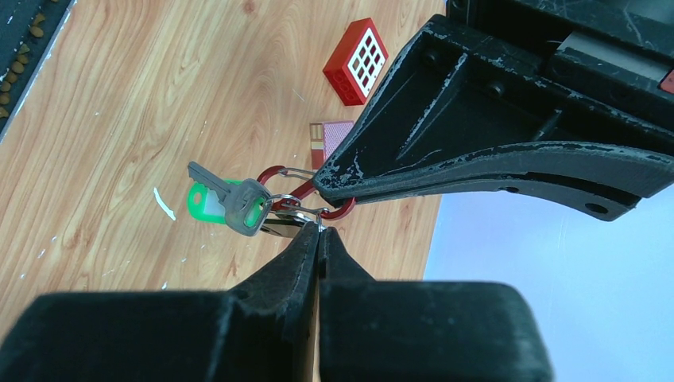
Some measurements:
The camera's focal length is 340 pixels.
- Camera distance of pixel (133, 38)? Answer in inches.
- 10.2 in
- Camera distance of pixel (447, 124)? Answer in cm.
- 13.6 cm
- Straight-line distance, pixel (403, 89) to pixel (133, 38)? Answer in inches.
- 8.9 in
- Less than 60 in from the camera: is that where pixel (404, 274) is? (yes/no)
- yes
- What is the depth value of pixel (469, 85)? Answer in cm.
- 13.7 cm
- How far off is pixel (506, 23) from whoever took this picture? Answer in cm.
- 12.5 cm
